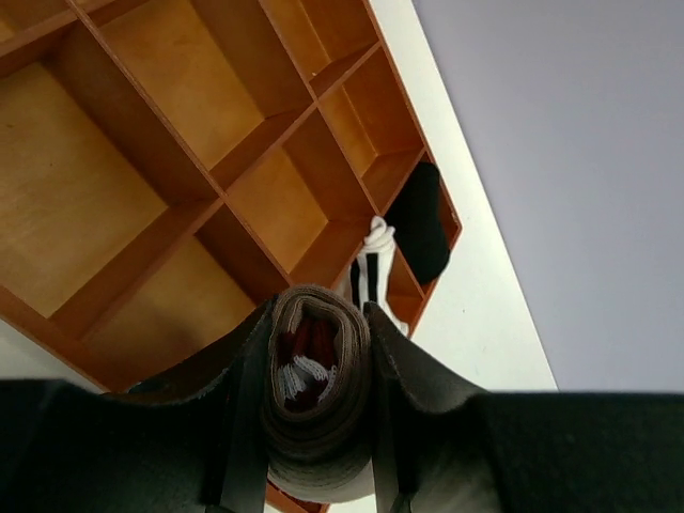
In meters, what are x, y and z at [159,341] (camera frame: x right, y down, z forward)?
(-0.093, 0.042, 0.215)

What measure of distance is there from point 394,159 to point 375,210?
7.4cm

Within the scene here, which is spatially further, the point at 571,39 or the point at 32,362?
the point at 571,39

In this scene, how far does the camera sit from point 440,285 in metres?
0.44

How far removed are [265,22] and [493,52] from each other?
262mm

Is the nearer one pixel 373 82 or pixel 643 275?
pixel 373 82

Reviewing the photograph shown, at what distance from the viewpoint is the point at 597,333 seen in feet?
2.05

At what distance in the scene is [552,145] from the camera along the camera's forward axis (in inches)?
17.04

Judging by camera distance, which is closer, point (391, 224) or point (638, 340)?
point (391, 224)

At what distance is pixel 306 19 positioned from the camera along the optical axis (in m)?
0.29

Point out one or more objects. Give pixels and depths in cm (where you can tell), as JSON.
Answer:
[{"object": "wooden tray", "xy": [64, 213], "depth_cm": 19.0}, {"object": "black roll", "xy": [419, 219], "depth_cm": 32.3}, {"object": "tan-brown sock roll", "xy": [316, 428]}]

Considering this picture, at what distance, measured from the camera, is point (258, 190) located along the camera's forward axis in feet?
0.87

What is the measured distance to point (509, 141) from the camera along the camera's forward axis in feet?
1.49

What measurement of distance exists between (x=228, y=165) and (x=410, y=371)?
0.19m

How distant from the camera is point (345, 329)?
0.11 meters

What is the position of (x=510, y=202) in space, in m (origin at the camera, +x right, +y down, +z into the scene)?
(0.211, -0.070, 0.517)

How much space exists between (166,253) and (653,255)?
20.61 inches

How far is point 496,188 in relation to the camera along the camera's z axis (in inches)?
20.08
